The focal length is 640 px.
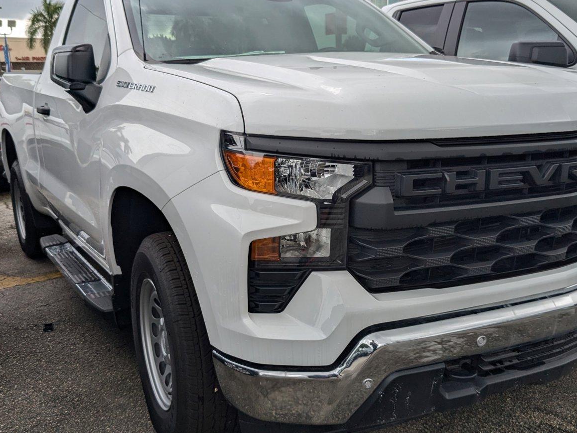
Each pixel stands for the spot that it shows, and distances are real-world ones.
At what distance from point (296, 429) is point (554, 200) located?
1120 mm

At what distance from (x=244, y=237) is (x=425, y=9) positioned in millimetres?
4087

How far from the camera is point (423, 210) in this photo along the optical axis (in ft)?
6.12

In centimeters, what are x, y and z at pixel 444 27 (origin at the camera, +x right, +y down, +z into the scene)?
(124, -150, 507)

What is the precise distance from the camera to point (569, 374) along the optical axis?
3082mm

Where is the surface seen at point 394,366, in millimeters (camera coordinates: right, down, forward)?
(315, 448, 1874)

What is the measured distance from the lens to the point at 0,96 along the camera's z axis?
5404 millimetres

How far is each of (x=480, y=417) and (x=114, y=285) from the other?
1.74m

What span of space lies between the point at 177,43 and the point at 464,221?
1664 mm

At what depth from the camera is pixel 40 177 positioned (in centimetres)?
430

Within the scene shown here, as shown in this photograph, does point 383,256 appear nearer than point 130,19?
Yes

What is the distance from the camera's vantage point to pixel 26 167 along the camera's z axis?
15.5 feet

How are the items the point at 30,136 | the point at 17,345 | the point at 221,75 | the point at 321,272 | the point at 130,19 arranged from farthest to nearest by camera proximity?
the point at 30,136
the point at 17,345
the point at 130,19
the point at 221,75
the point at 321,272

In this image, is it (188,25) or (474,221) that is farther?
(188,25)

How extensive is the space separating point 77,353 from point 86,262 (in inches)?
20.1

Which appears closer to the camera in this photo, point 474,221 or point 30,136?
point 474,221

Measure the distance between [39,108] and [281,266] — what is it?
2.65 m

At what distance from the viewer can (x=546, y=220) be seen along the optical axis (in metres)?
2.12

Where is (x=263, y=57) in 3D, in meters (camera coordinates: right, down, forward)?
(-0.11, -0.69, 2.80)

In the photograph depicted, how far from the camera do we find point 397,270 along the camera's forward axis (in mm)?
1881

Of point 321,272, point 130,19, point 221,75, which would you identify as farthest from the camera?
point 130,19

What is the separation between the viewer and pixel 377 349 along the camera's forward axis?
1.82 metres

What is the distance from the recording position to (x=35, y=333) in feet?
12.7
